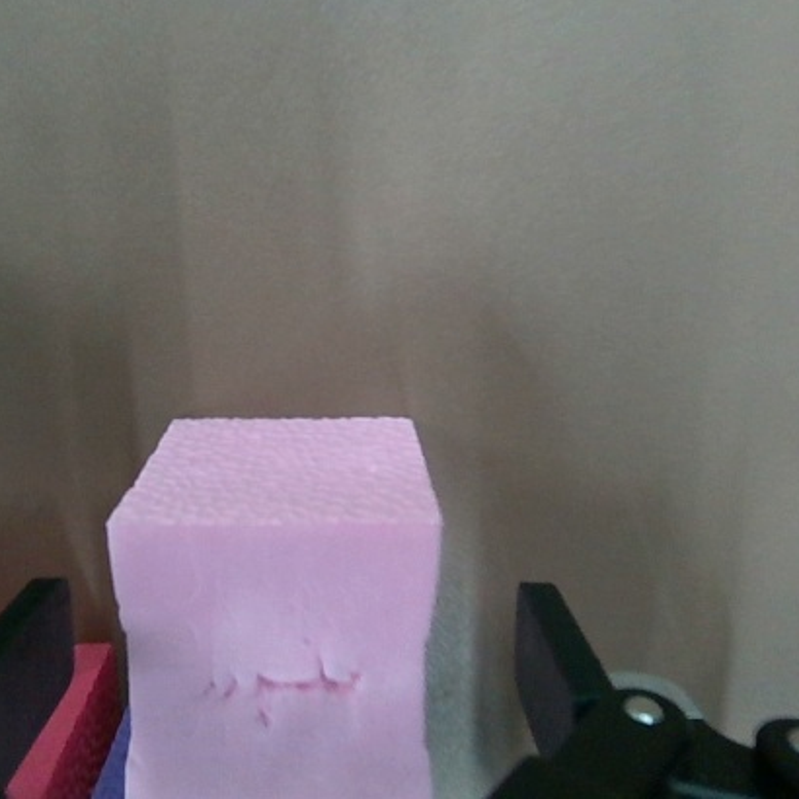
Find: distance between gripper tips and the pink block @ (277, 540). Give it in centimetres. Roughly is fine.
about 4 centimetres
